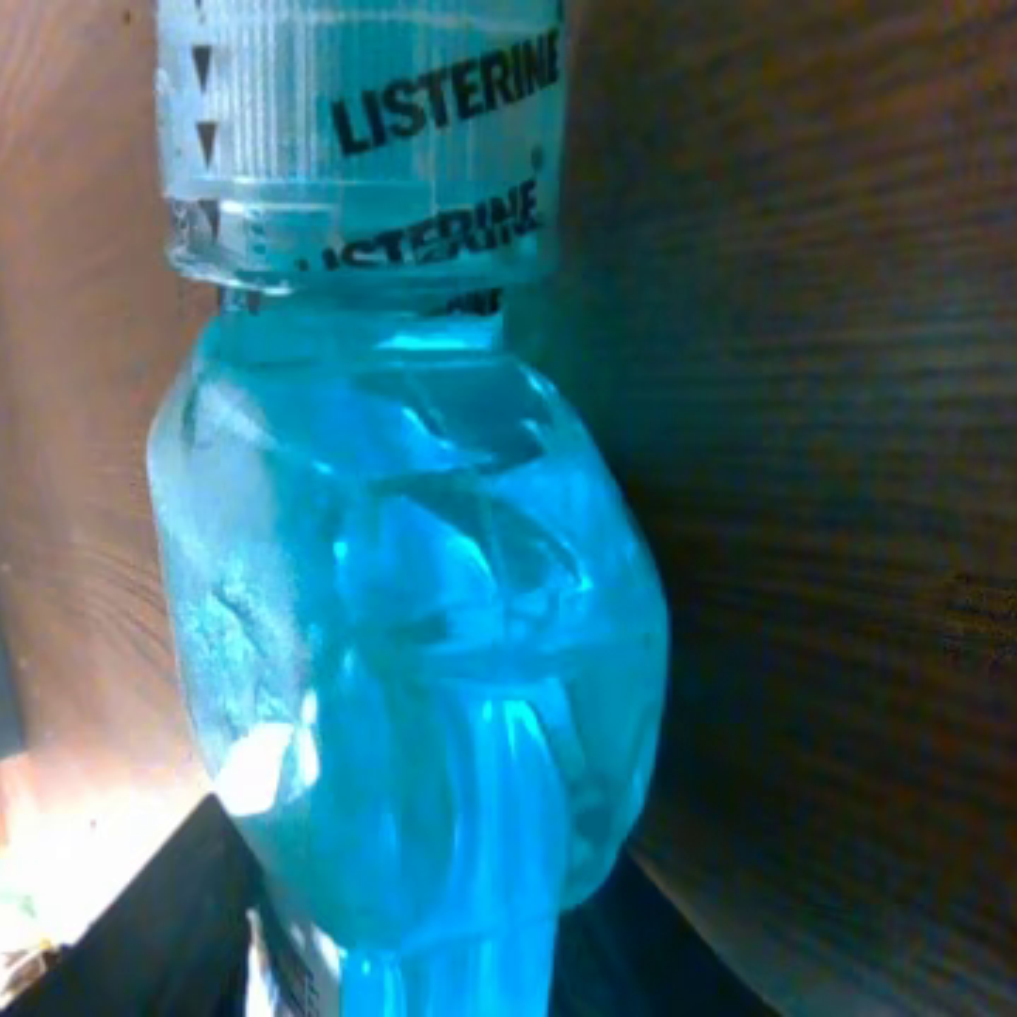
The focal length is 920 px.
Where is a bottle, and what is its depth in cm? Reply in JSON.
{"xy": [360, 114], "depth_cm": 6.3}
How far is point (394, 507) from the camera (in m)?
0.062
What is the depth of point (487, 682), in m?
0.061
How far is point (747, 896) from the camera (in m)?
0.088
